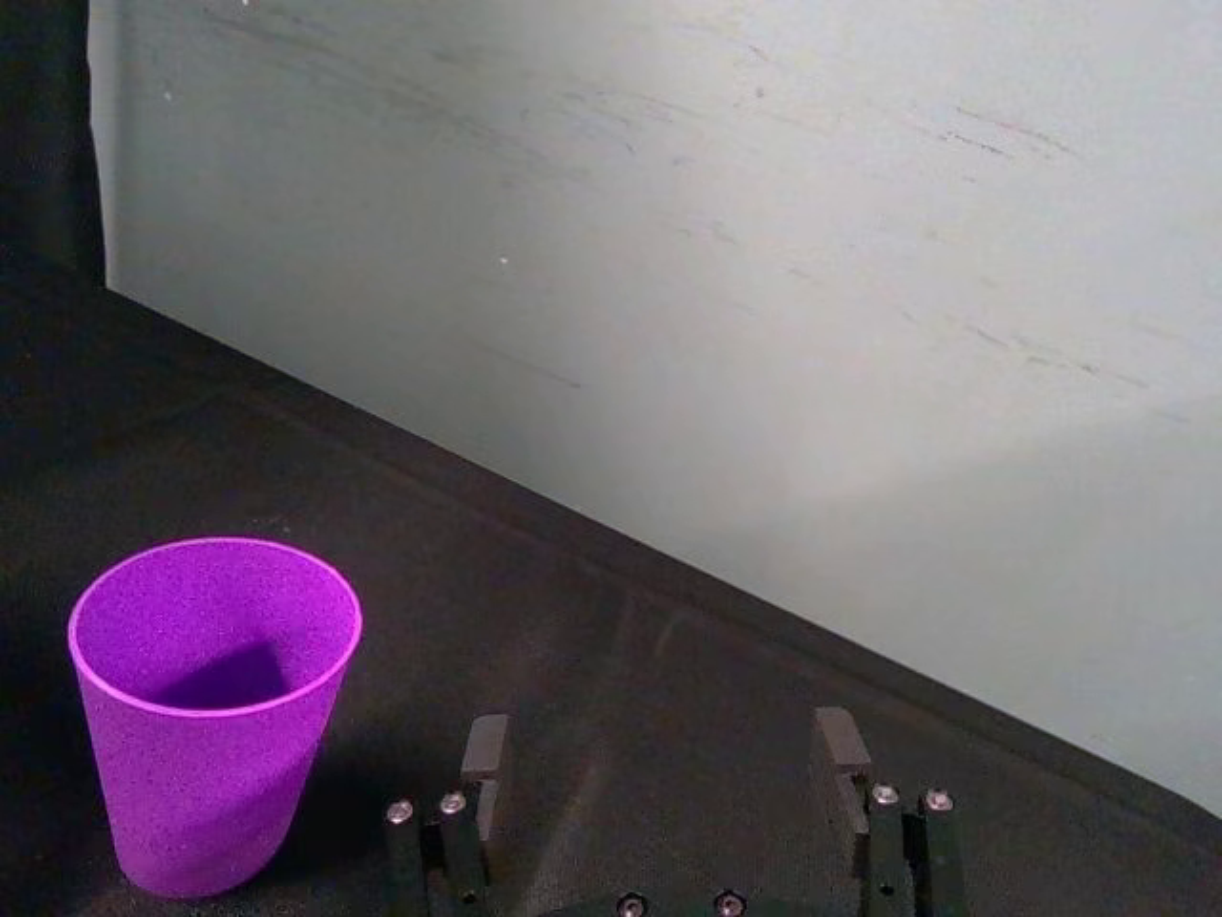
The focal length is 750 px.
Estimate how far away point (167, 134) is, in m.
0.780
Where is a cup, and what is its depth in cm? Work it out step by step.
Position in the image: (210, 644)
Endpoints: (194, 542), (267, 860)
Apparent size = sqrt((267 - 194)**2 + (860 - 542)**2) = 326 px
Actual size ~ 9.3 cm
Depth = focal length * actual size / apparent size = 750 * 9.3 / 326 = 21.4 cm
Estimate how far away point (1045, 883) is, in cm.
31.2
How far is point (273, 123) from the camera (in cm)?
73.5
